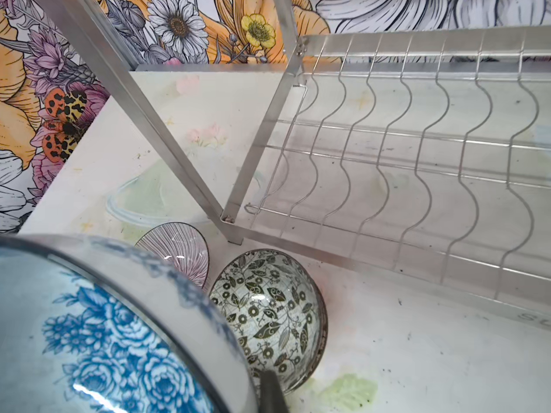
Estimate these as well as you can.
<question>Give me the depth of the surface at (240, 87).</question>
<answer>520 mm</answer>
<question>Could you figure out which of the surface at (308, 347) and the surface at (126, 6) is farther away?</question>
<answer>the surface at (126, 6)</answer>
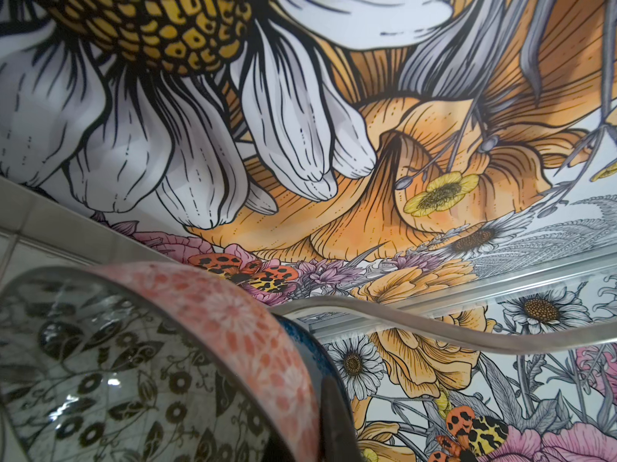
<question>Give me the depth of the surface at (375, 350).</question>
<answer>534 mm</answer>
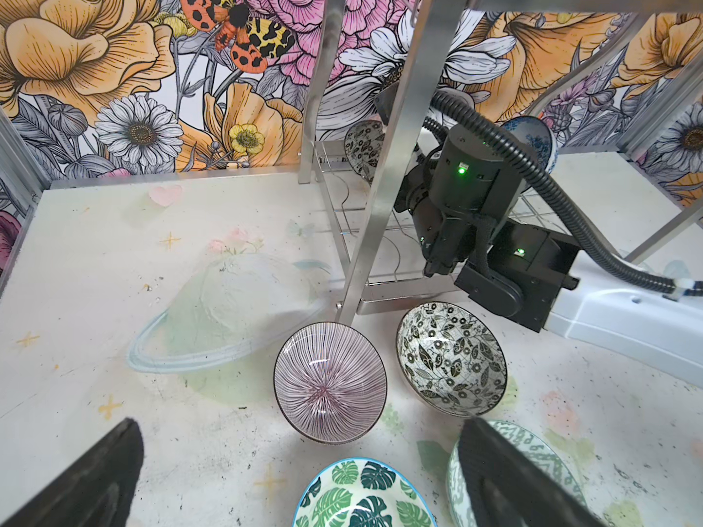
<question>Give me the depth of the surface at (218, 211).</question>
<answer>496 mm</answer>
